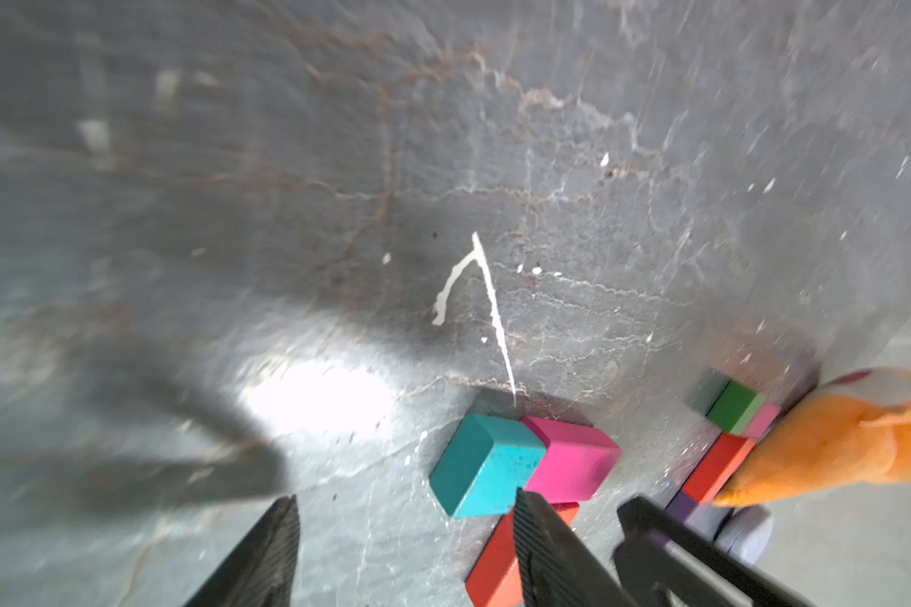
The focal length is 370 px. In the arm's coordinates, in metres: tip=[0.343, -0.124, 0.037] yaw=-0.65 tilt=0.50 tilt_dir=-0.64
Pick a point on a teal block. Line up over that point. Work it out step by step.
Teal block: at (494, 453)
Where the gripper would land: (375, 463)
Offset right in the picture ≈ 0.032 m
Offset up in the picture ≈ 0.002 m
Picture right, in the arm's axes = (cos(yaw), sin(yaw)) = (cos(-0.65), sin(-0.65)) = (0.796, -0.605)
Picture up, in the arm's axes = (-sin(yaw), cos(yaw)) = (0.605, 0.796)
Move = offset right × picture right + offset up × picture up = 0.032 × (0.796, -0.605) + 0.002 × (0.605, 0.796) = (0.027, -0.018) m
Goal = tip + move = (0.343, -0.124) + (0.027, -0.018) = (0.370, -0.142) m
Length of the move = √(0.027² + (-0.018)²) = 0.032 m
Lined up to begin with (within 0.02 m)? 0.032 ≥ 0.02, so no
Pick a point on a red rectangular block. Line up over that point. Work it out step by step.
Red rectangular block: at (731, 448)
Where the gripper would land: (375, 463)
Offset right in the picture ≈ 0.280 m
Offset up in the picture ≈ -0.122 m (as if seen from straight overhead; perspective puts the point's pixel above the landing spot)
Picture right, in the arm's axes = (cos(yaw), sin(yaw)) = (cos(-0.65), sin(-0.65)) = (0.796, -0.605)
Picture up, in the arm's axes = (-sin(yaw), cos(yaw)) = (0.605, 0.796)
Move = offset right × picture right + offset up × picture up = 0.280 × (0.796, -0.605) + (-0.122) × (0.605, 0.796) = (0.149, -0.267) m
Goal = tip + move = (0.343, -0.124) + (0.149, -0.267) = (0.492, -0.391) m
Length of the move = √(0.149² + (-0.267)²) = 0.306 m
Lined up to begin with (within 0.02 m)? 0.306 ≥ 0.02, so no
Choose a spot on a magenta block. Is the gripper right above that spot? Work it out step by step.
Magenta block: at (578, 462)
Where the gripper would land: (375, 463)
Offset right in the picture ≈ 0.077 m
Offset up in the picture ≈ -0.025 m
Picture right, in the arm's axes = (cos(yaw), sin(yaw)) = (cos(-0.65), sin(-0.65)) = (0.796, -0.605)
Picture up, in the arm's axes = (-sin(yaw), cos(yaw)) = (0.605, 0.796)
Move = offset right × picture right + offset up × picture up = 0.077 × (0.796, -0.605) + (-0.025) × (0.605, 0.796) = (0.046, -0.066) m
Goal = tip + move = (0.343, -0.124) + (0.046, -0.066) = (0.389, -0.190) m
Length of the move = √(0.046² + (-0.066)²) = 0.080 m
Lined up (within 0.02 m)? 0.080 ≥ 0.02, so no
